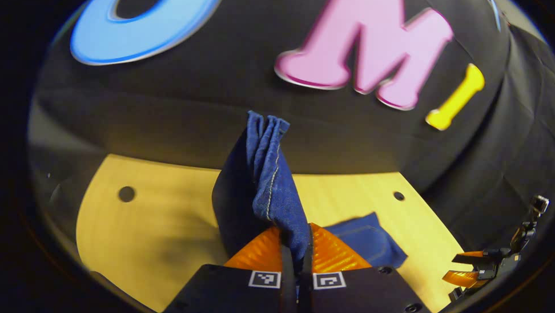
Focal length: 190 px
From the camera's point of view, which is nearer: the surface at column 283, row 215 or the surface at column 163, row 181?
surface at column 283, row 215

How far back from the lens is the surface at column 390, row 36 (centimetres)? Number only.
19.5

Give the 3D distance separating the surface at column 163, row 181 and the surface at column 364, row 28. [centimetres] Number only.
56.7

